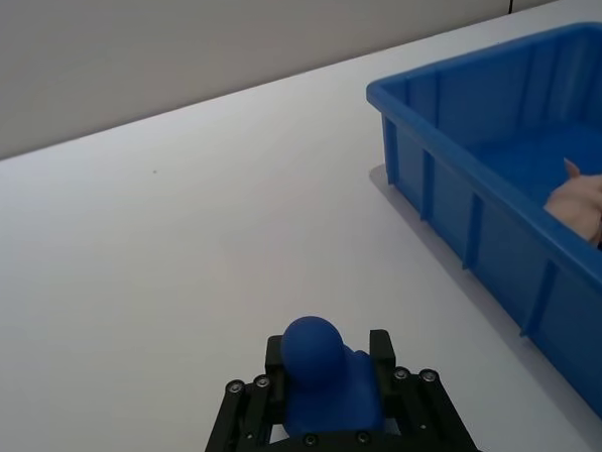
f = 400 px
Taking the spot at (478, 319) as the reference, how far behind it is the spot at (131, 22) in depth? [inches] Just the number.
8.4

Say the depth of the spot at (331, 158). [inches] Just the number.
12.3

If I'm looking through this camera, how far away is the spot at (277, 225)? [inches] Just the number.
10.2

What's the z-distance of the spot at (488, 87) from the camera? [inches] Just the number.
10.4

Give me the range from the camera to the spot at (155, 293). [inches] Just the number.
9.0

Give me the range from the camera to the spot at (230, 63). [inches] Just the number.
18.0

Straight-line distance, the spot at (131, 22) to the spot at (478, 319)? [inches] Just the number.
16.5

